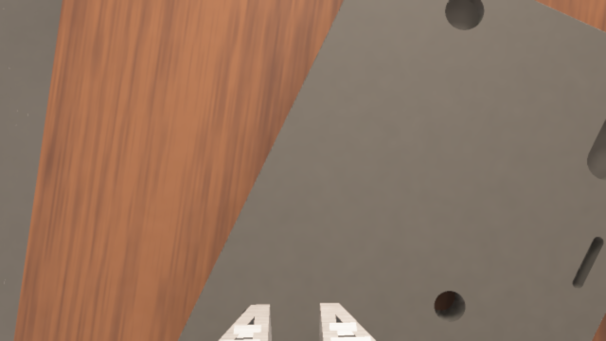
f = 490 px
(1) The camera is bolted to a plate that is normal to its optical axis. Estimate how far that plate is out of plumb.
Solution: 86°.
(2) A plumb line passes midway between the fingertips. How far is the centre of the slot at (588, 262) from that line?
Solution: 11.8 centimeters.
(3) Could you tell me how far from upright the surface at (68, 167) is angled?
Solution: 90°.
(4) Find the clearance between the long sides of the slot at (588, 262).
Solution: 0.5 centimeters.
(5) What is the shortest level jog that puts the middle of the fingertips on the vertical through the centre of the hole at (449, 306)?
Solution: 6.3 centimeters.
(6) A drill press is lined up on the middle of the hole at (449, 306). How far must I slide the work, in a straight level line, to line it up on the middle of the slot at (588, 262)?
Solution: 6.1 centimeters.
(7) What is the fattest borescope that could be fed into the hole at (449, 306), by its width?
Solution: 1.3 centimeters.
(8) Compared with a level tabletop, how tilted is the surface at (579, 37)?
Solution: 0°.
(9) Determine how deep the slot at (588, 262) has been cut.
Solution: 0.8 centimeters.
